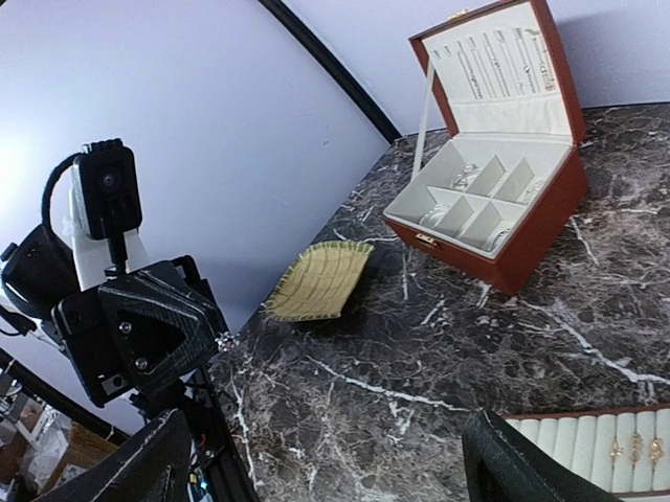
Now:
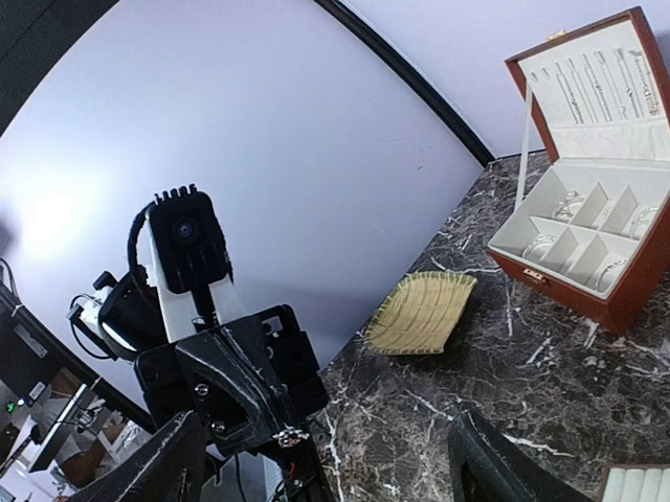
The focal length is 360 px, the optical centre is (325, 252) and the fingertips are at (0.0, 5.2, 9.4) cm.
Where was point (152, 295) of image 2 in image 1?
[62, 249]
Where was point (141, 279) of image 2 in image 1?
[52, 234]
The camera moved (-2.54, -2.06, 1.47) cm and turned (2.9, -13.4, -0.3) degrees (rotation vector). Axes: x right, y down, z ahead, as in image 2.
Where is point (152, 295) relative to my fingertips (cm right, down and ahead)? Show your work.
In image 1: (62, 249)
Lens distortion: too large to triangulate
Depth by eye ≈ 23.3 cm
Right of the camera ≈ -12.2 cm
Down from the camera ≈ 3.1 cm
From the fingertips = (right, down, depth) - fingertips = (-12.2, 3.1, 23.3) - (0.0, 5.2, 9.4) = (-12.2, -2.1, 13.9) cm
If I closed now, would that point be between the fingertips? no
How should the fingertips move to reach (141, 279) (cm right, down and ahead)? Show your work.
In image 1: (52, 234)
Lens distortion: too large to triangulate
Depth by eye ≈ 22.5 cm
Right of the camera ≈ -12.6 cm
Down from the camera ≈ 1.9 cm
From the fingertips = (right, down, depth) - fingertips = (-12.6, 1.9, 22.5) - (0.0, 5.2, 9.4) = (-12.6, -3.3, 13.1) cm
If I closed now, would that point be between the fingertips? no
